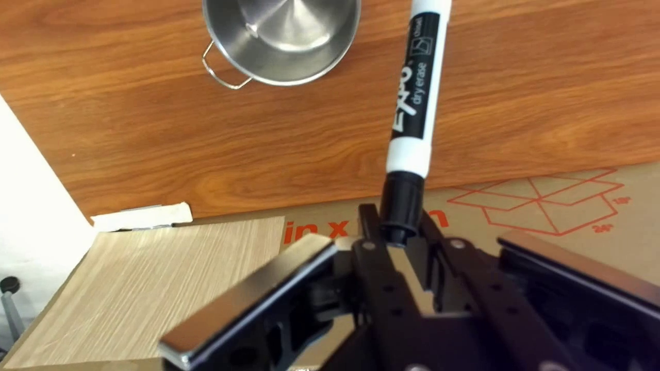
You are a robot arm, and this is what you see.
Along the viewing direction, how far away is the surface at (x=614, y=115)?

32.9 cm

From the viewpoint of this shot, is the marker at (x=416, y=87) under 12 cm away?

no

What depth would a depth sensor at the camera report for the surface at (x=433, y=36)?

16.5 cm

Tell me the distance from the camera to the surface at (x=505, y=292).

9.4 cm

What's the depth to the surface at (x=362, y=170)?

37.1 cm

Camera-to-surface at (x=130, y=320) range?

33.1 cm

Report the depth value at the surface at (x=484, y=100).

32.7 cm

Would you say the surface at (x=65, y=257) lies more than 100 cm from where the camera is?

yes

